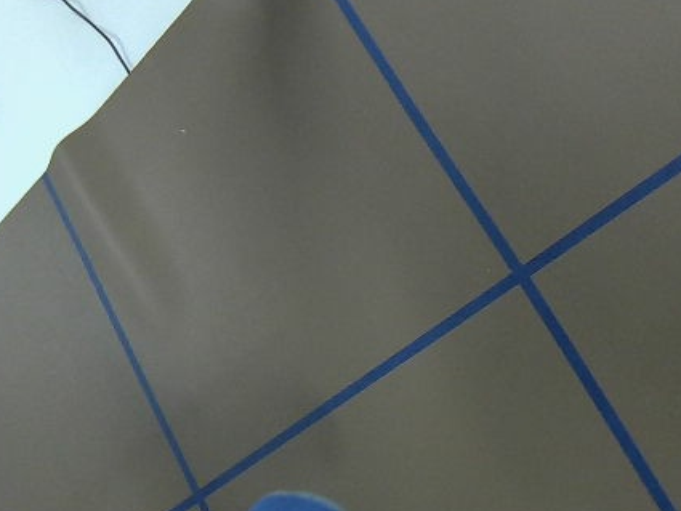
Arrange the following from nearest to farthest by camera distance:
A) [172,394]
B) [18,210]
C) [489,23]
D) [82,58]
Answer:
[489,23] < [172,394] < [18,210] < [82,58]

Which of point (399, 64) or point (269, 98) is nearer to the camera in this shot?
point (399, 64)

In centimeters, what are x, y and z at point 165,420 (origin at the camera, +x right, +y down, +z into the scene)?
(-17.8, 16.9, 76.4)

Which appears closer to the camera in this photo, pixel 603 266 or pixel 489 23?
pixel 603 266

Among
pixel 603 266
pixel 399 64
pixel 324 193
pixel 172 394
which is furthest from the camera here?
pixel 172 394

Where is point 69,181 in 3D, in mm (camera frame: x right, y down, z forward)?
(-295, -80, 838)

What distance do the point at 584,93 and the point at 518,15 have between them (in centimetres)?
8.2

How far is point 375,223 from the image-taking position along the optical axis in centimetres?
63.1

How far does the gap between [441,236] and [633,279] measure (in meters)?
0.155

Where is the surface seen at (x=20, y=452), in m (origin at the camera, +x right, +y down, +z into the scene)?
(-0.376, 0.233, 0.890)

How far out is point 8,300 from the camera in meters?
0.898

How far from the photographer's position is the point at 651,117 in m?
0.510

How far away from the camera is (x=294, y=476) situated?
2.223 ft

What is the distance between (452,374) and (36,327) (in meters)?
0.520

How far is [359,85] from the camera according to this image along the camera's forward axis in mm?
639

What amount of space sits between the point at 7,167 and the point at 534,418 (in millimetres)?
821

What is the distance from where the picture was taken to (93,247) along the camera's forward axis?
81.9 cm

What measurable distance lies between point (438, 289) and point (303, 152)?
0.178 m

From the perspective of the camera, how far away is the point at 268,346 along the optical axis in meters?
0.693

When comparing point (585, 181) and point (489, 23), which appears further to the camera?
point (489, 23)

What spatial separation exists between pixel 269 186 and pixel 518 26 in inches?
10.30

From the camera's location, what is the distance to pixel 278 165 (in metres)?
0.686

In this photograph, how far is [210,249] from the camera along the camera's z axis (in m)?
0.731
